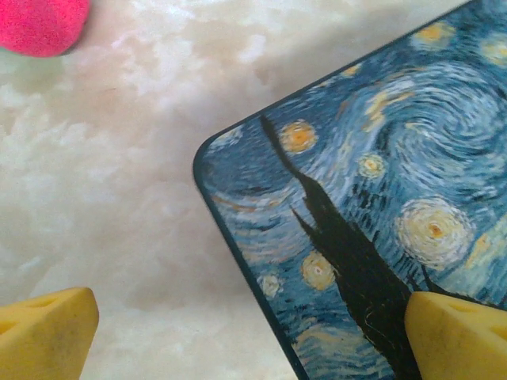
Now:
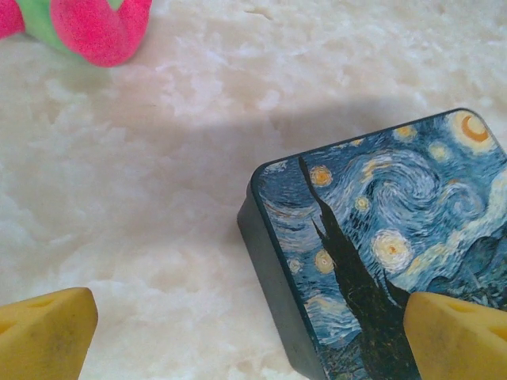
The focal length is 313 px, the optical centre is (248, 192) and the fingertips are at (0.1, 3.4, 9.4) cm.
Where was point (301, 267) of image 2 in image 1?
[281, 286]
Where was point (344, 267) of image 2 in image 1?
[354, 275]
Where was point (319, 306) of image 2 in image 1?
[318, 344]
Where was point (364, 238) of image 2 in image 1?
[381, 221]
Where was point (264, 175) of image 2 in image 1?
[210, 155]
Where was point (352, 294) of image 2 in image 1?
[371, 317]
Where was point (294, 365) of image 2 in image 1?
out of view
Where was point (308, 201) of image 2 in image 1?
[282, 180]
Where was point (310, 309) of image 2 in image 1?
[302, 350]
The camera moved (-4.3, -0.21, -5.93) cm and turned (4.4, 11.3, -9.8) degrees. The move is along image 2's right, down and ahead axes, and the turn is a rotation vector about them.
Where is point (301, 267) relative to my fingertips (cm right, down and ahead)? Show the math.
Same point in image 1: (281, 286)
Lens distortion: small
With the camera's turn undone = (281, 286) rotated by (-4.4, -11.3, 9.8) degrees = (200, 312)
Disparity in x = 200 - 301 = -101 px
Pixels from centre = 200 - 248 = -48 px
Depth = (focal length × move right - pixels from centre × move ahead) / disparity = (313 × (-4.3) - (-48) × (-5.93)) / (-101) = (-1345.9 - 284.64) / (-101) = -1630.54 / (-101) = 16.1 cm
Right of the camera = (x - centre x) × depth / focal length = (301 - 248) × 16.1 / 313 = 2.7 cm
Down from the camera = (y - centre y) × depth / focal length = (267 - 192) × 16.1 / 313 = 3.9 cm
From the fingertips = (right, down, depth) - fingertips = (2.7, 3.9, 16.1) - (0.1, 3.4, 9.4) = (2.6, 0.5, 6.7) cm
Would the fingertips close on that exact spot? no
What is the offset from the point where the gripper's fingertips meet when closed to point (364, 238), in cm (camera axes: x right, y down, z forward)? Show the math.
Same point in image 1: (381, 221)
Lens distortion: small
With the camera's turn undone = (381, 221) rotated by (-4.4, -11.3, 9.8) degrees = (306, 259)
Disparity in x = 306 - 364 = -58 px
Pixels from centre = 306 - 248 = 58 px
Depth = (focal length × move right - pixels from centre × move ahead) / disparity = (313 × (-4.3) - 58 × (-5.93)) / (-58) = (-1345.9 - (-343.94)) / (-58) = -1001.96 / (-58) = 17.3 cm
Right of the camera = (x - centre x) × depth / focal length = (364 - 248) × 17.3 / 313 = 6.4 cm
Down from the camera = (y - centre y) × depth / focal length = (238 - 192) × 17.3 / 313 = 2.5 cm
From the fingertips = (right, down, depth) - fingertips = (6.4, 2.5, 17.3) - (0.1, 3.4, 9.4) = (6.3, -0.9, 7.9) cm
Would the fingertips close on that exact spot? no
